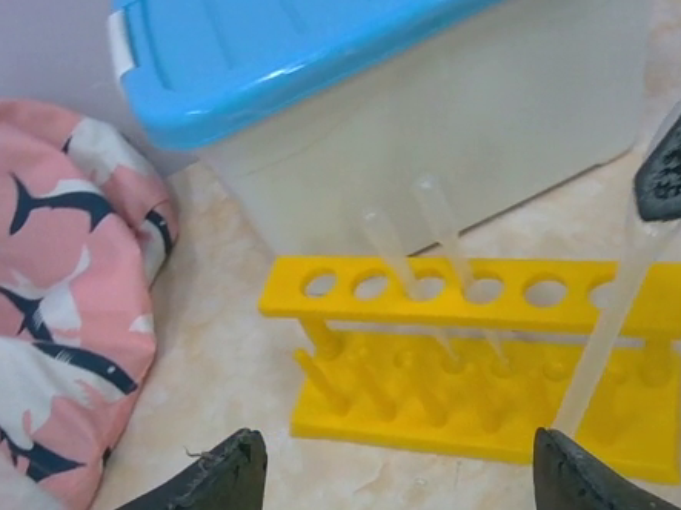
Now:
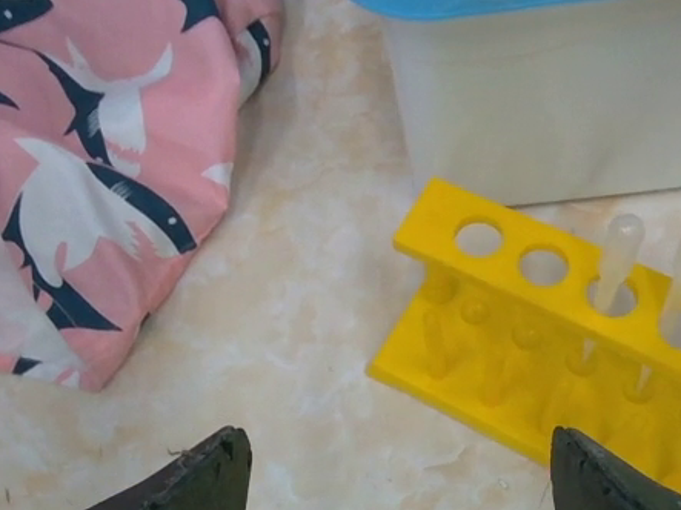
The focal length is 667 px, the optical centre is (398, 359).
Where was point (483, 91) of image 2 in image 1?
[294, 184]
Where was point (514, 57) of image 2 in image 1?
[300, 151]
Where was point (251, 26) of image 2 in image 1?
[148, 216]
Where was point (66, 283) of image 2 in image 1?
[36, 443]
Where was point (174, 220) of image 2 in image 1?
[112, 368]
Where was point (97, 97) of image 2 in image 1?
[39, 300]
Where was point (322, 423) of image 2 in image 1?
hidden
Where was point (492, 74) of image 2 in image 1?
[293, 169]
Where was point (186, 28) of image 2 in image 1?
[93, 228]
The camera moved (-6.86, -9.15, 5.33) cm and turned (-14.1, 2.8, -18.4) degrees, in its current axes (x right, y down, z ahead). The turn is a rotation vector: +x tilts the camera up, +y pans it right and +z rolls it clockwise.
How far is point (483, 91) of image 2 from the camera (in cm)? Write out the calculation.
In image 1: (294, 184)
Lens distortion: small
Without the rotation = (294, 184) rotated by (14.1, -2.8, 18.4) degrees = (344, -41)
Disparity in x = 344 - 483 = -139 px
Pixels from centre = 344 - 398 = -54 px
Depth = (focal length * move right - pixels from centre * move ahead) / disparity = (667 * (-6.86) - (-54) * 5.33) / (-139) = (-4575.62 - (-287.82)) / (-139) = -4287.8 / (-139) = 30.8 cm
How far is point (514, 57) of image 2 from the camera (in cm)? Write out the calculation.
In image 1: (300, 151)
Lens distortion: small
Without the rotation = (300, 151) rotated by (14.1, -2.8, 18.4) degrees = (361, -78)
Disparity in x = 361 - 514 = -153 px
Pixels from centre = 361 - 398 = -37 px
Depth = (focal length * move right - pixels from centre * move ahead) / disparity = (667 * (-6.86) - (-37) * 5.33) / (-153) = (-4575.62 - (-197.21)) / (-153) = -4378.41 / (-153) = 28.6 cm
